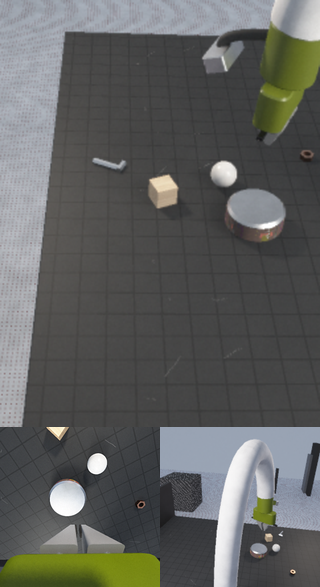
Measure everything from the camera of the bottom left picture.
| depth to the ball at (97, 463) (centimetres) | 19.6 |
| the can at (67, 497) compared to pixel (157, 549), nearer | can at (67, 497) |
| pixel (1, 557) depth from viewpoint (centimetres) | 31.0 |
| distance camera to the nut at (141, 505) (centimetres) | 28.3 |
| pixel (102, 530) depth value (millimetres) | 308 |
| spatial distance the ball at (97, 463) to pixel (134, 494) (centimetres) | 14.2 |
